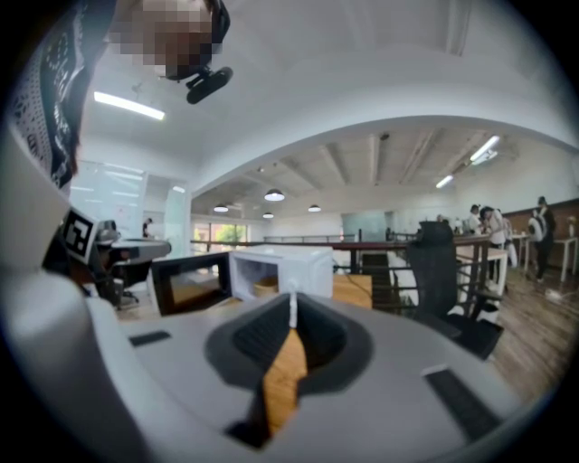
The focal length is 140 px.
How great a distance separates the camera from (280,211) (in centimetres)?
670.8

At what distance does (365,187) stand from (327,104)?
4.956m

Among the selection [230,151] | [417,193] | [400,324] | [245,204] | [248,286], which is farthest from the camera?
[245,204]

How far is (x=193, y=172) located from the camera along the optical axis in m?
2.742

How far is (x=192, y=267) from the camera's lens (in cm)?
44.1

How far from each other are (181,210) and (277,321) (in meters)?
3.765

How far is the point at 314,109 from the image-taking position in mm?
1279

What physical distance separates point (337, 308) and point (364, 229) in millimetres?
6182

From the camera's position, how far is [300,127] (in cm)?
136.6

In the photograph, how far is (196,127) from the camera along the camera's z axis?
7.289 feet

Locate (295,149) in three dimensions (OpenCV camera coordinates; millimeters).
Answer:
(36, -972, 1520)

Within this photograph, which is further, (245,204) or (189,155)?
(245,204)

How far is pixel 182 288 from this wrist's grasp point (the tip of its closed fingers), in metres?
0.518

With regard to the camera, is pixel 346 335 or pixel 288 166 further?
pixel 288 166

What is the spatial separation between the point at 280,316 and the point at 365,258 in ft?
18.306

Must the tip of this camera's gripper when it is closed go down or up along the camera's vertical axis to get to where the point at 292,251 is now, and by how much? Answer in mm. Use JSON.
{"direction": "down", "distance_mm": 40}

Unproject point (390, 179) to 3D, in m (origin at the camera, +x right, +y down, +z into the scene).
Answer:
(3.945, -2.013, 4.620)

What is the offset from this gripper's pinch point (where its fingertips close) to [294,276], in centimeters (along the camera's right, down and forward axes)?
(1.3, 9.0, 29.4)

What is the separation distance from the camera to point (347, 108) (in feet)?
3.577

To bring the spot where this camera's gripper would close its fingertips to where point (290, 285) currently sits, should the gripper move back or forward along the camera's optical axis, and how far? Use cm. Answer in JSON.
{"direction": "forward", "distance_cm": 28.1}

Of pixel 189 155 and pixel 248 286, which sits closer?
pixel 248 286

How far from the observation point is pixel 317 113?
4.145 ft

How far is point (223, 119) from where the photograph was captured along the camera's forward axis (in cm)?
221.6

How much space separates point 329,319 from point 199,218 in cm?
631.7

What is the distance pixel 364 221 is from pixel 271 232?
431.4 cm

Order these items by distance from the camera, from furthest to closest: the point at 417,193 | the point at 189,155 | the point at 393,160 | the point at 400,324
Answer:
the point at 417,193 > the point at 393,160 > the point at 189,155 > the point at 400,324

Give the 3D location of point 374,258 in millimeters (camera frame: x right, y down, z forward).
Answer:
(3140, 1111, 4728)
